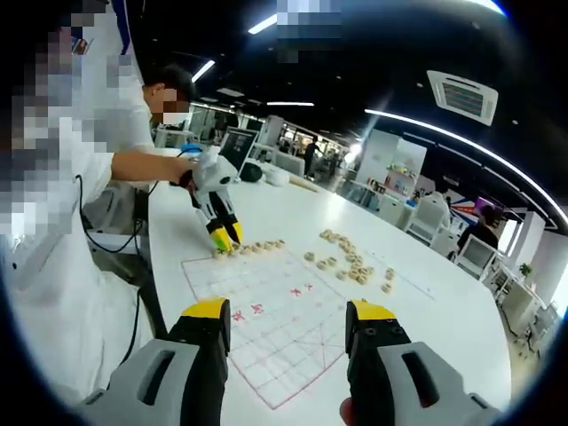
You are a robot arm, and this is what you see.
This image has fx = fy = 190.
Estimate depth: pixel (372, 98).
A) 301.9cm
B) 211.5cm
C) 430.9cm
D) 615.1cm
A) 301.9cm
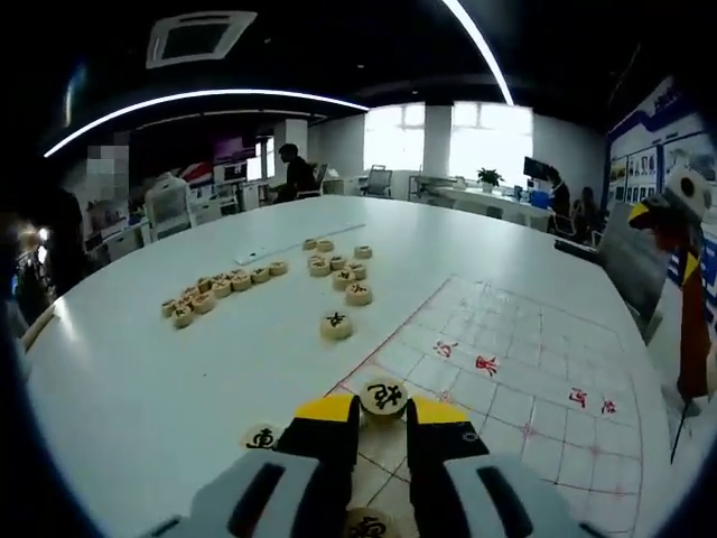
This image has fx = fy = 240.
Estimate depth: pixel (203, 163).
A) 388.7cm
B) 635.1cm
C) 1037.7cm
A) 388.7cm
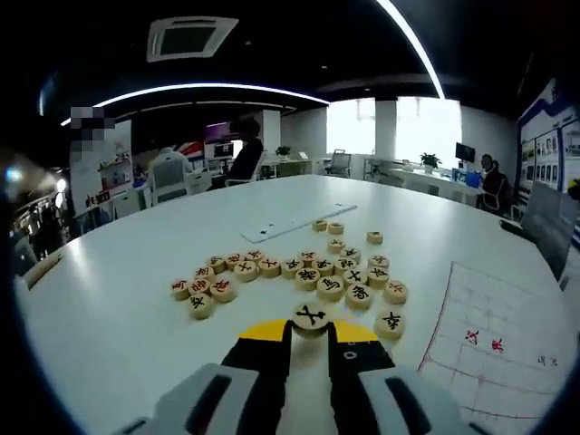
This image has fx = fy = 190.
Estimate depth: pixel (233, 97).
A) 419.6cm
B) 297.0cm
A) 419.6cm
